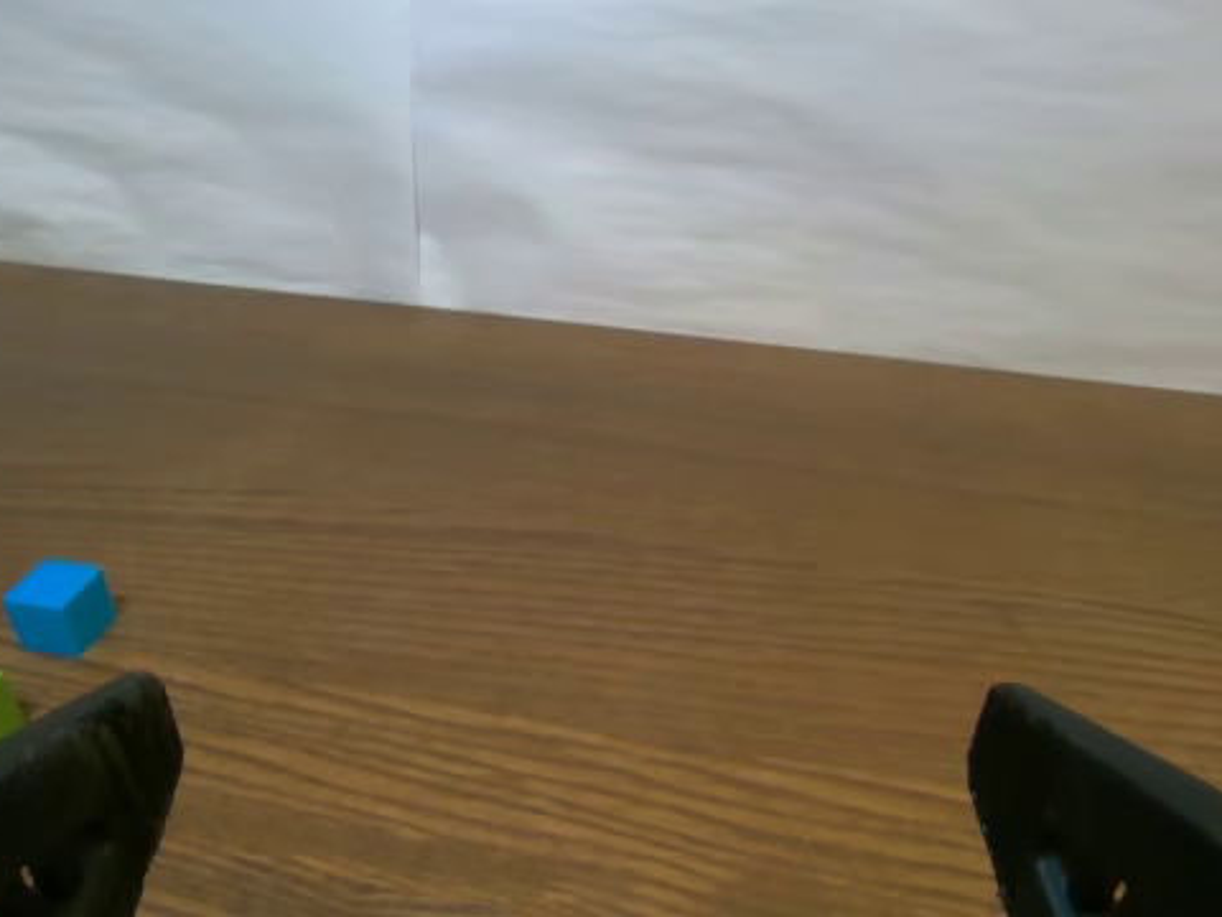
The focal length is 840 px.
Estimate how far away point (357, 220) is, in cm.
63.2
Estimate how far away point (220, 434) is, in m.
0.486
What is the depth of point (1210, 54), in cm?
47.8
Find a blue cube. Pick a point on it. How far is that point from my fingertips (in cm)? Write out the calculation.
Where the fingertips would meet: pixel (571, 723), depth ≈ 9.9 cm
Blue cube: pixel (59, 607), depth ≈ 32.0 cm
Ahead = object depth - fingertip depth = 32.0 - 9.9 = 22.1 cm
Right of the fingertips ≈ -19.7 cm
Down from the fingertips ≈ 2.4 cm
Total distance = √(ahead² + right² + down²) = √(22.1² + (-19.7)² + 2.4²) = 29.7 cm
